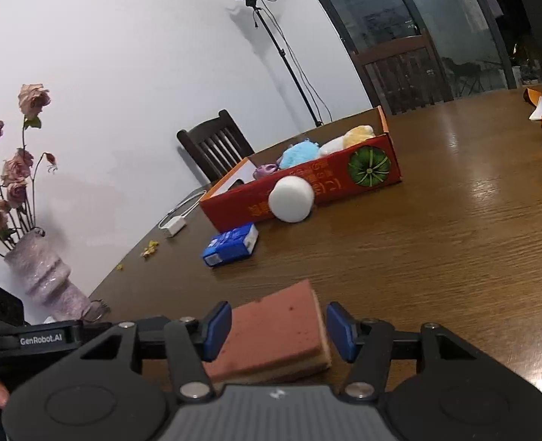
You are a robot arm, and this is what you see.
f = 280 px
Order the spot at column 476, row 239 and the spot at column 73, row 228 by distance to the camera: which is closest?
a: the spot at column 476, row 239
b: the spot at column 73, row 228
=> a
Give me the depth of the spot at column 258, row 115.
a: 80.0 cm
b: 38.3 cm
c: 167.2 cm
=> c
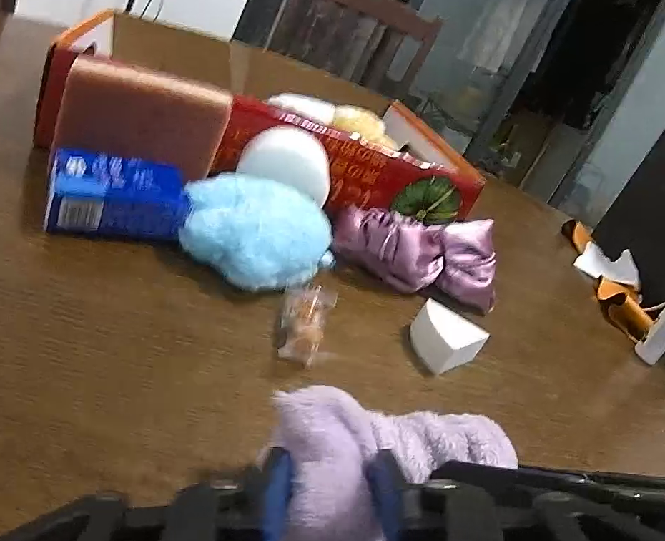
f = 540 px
Order the spot at column 144, row 278 and the spot at column 304, row 522 by distance to the camera: which is closest?
a: the spot at column 304, row 522
b: the spot at column 144, row 278
=> a
Give me the depth of the spot at column 584, row 21.
a: 495.2 cm
b: 290.5 cm
c: 1438.5 cm
d: 844.0 cm
=> b
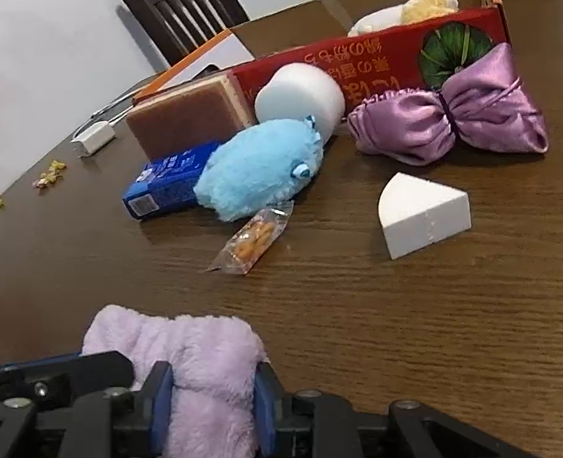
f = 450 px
Order the spot at column 363, row 236 and the spot at column 160, row 249 by distance to the camera: which is closest?
a: the spot at column 363, row 236
b: the spot at column 160, row 249
=> a
Give me the depth of the spot at column 80, row 343.
a: 25.0 cm
b: 12.5 cm
c: 6.3 cm
=> a
